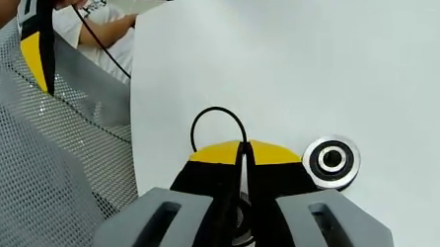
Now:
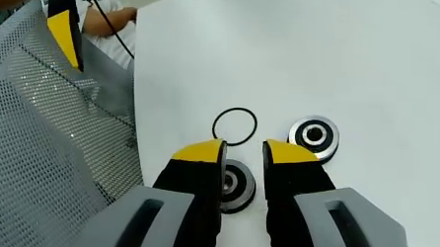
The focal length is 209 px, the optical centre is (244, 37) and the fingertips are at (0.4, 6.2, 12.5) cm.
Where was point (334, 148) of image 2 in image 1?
[355, 174]
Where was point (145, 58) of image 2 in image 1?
[142, 68]
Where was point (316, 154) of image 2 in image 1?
[334, 181]
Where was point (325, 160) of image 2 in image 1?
[343, 187]
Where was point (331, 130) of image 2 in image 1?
[352, 153]
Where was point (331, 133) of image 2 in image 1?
[352, 157]
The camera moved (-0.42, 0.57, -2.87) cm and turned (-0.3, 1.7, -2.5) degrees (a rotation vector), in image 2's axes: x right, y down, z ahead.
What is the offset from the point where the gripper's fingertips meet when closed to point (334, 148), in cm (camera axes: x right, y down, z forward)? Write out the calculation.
Match in image 1: (355, 174)
Lens distortion: too large to triangulate
Depth ≈ 13.3 cm
Right of the camera ≈ 6.9 cm
Down from the camera ≈ 8.5 cm
Offset = (right, down, depth) - fingertips = (6.9, 8.5, 13.3) - (0.4, 6.2, 12.5) = (6.5, 2.3, 0.8) cm
Would the fingertips close on that exact spot? no
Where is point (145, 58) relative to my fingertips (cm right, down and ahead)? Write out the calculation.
Match in image 1: (142, 68)
Lens distortion: too large to triangulate
Depth ≈ 30.7 cm
Right of the camera ≈ -15.7 cm
Down from the camera ≈ 3.3 cm
Offset = (right, down, depth) - fingertips = (-15.7, 3.3, 30.7) - (0.4, 6.2, 12.5) = (-16.1, -2.9, 18.2) cm
Would the fingertips close on that exact spot? no
